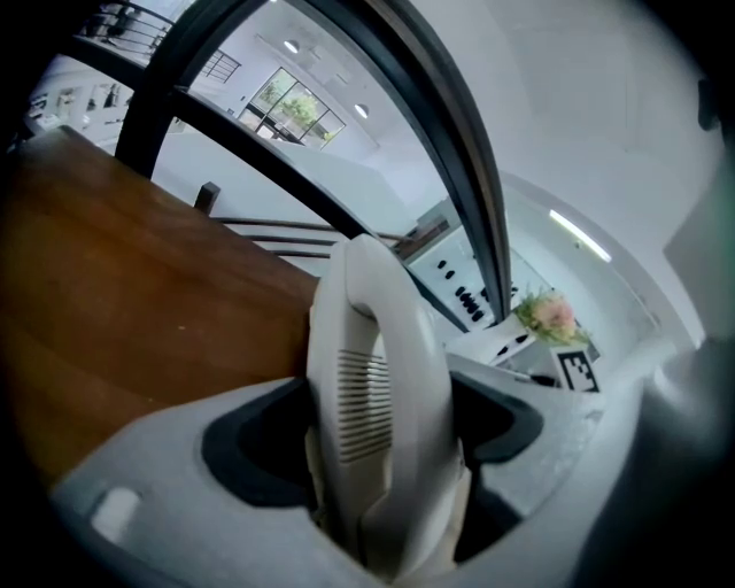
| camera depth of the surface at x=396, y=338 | 81 mm |
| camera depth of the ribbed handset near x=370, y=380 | 94 mm |
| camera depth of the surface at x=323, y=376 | 85 mm |
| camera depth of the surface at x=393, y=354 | 80 mm |
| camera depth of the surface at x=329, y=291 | 103 mm |
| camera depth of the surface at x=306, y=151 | 1114 mm |
